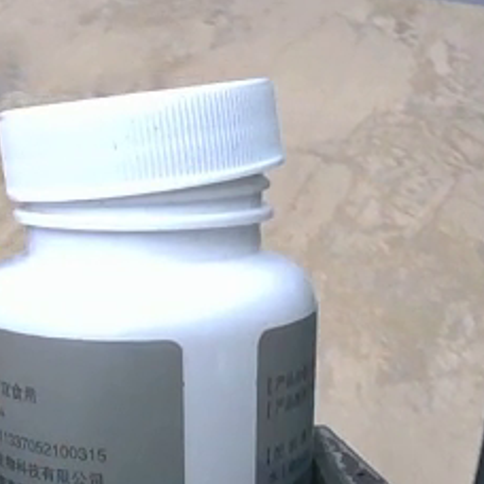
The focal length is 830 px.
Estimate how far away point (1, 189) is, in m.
0.473
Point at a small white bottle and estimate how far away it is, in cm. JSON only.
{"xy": [145, 344], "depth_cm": 10.0}
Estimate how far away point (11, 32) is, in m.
0.605
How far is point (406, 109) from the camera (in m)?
0.517
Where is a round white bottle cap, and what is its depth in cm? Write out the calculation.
Pixel: (139, 143)
Edge pixels: (4, 160), (280, 126)
Size in pixels = √((280 − 4)² + (160 − 126)²) = 278 px
Physical size ≈ 3.7 cm
Depth = focal length × physical size / size in pixels = 830 × 3.7 / 278 = 11.0 cm
